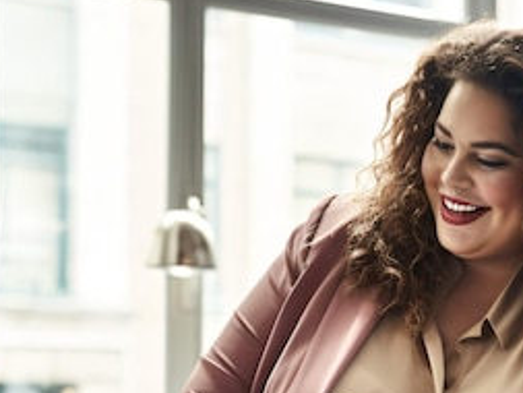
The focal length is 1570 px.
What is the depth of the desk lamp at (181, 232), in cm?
485.2
